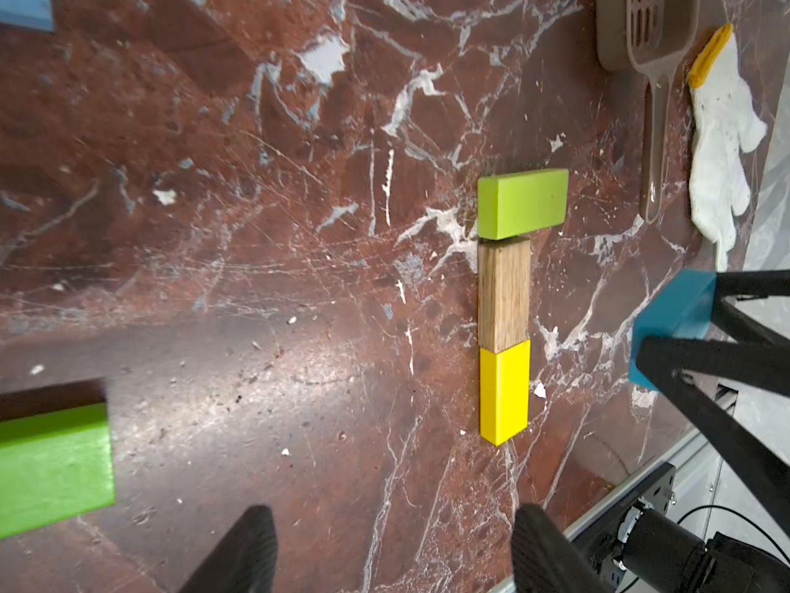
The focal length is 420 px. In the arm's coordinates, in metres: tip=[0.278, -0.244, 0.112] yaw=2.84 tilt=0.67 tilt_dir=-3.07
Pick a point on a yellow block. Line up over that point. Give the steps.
Yellow block: pixel (502, 367)
Spot straight below the gripper: (250, 370)
Gap right in the picture ≈ 0.141 m
Gap up in the picture ≈ -0.029 m
Picture right, in the arm's axes = (cos(yaw), sin(yaw)) = (cos(2.84), sin(2.84)) = (-0.955, 0.297)
Picture up, in the arm's axes = (-sin(yaw), cos(yaw)) = (-0.297, -0.955)
Move = gap right × picture right + gap up × picture up = 0.141 × (-0.955, 0.297) + (-0.029) × (-0.297, -0.955) = (-0.126, 0.070) m
Target = tip + move = (0.278, -0.244) + (-0.126, 0.070) = (0.152, -0.174) m
Distance to move = √((-0.126)² + 0.070²) = 0.144 m
Lined up to begin with (within 0.02 m)? 0.144 ≥ 0.02, so no
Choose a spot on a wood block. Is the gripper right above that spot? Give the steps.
Wood block: pixel (502, 308)
Spot straight below the gripper: (250, 370)
Gap right in the picture ≈ 0.136 m
Gap up in the picture ≈ 0.006 m
Picture right, in the arm's axes = (cos(yaw), sin(yaw)) = (cos(2.84), sin(2.84)) = (-0.955, 0.297)
Picture up, in the arm's axes = (-sin(yaw), cos(yaw)) = (-0.297, -0.955)
Move = gap right × picture right + gap up × picture up = 0.136 × (-0.955, 0.297) + 0.006 × (-0.297, -0.955) = (-0.132, 0.035) m
Target = tip + move = (0.278, -0.244) + (-0.132, 0.035) = (0.146, -0.209) m
Distance to move = √((-0.132)² + 0.035²) = 0.137 m
Lined up (within 0.02 m)? 0.137 ≥ 0.02, so no
